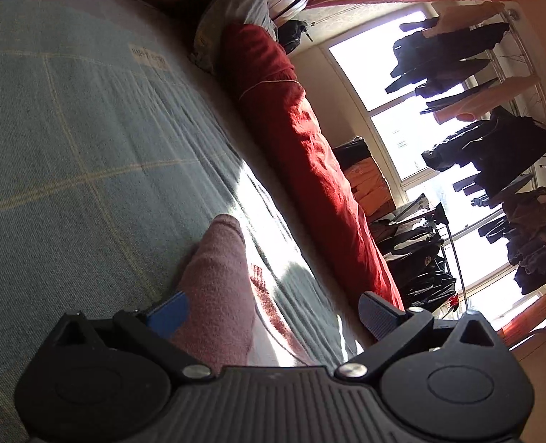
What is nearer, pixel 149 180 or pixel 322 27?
pixel 149 180

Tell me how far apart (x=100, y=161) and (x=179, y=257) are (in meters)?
0.11

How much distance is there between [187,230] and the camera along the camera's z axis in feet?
0.85

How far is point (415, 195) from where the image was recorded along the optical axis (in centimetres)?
234.5

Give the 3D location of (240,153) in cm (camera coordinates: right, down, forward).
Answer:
(-6.5, -13.6, 51.5)

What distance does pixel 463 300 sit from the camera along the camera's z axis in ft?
7.73

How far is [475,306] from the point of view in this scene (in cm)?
227.0

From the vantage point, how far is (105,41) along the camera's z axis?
0.774 feet

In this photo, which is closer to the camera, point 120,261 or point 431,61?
point 120,261

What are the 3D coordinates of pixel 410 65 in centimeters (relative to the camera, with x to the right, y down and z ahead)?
(97.0, -112.4, 146.6)

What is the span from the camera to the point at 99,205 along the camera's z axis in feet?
0.54

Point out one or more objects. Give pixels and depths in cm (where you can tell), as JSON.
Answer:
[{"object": "rack", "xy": [532, 66]}, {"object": "red cushion", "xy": [306, 150], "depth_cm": 66.6}, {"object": "sweater", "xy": [216, 275]}]

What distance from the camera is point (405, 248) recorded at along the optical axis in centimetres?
173.2

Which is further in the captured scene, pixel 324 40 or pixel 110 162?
pixel 324 40

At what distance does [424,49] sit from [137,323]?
2076 mm

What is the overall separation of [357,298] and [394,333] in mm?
753

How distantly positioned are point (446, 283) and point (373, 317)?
89.46 inches

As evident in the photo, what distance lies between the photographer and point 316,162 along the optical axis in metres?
0.69
